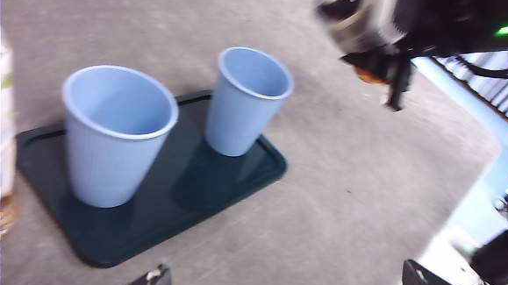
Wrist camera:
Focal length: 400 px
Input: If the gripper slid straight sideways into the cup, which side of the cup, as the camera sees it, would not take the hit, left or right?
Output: left
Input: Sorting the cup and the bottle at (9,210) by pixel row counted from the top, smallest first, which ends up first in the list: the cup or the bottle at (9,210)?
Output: the cup
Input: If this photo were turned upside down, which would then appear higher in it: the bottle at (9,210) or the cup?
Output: the bottle
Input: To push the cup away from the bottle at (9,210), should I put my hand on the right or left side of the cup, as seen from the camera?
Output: left
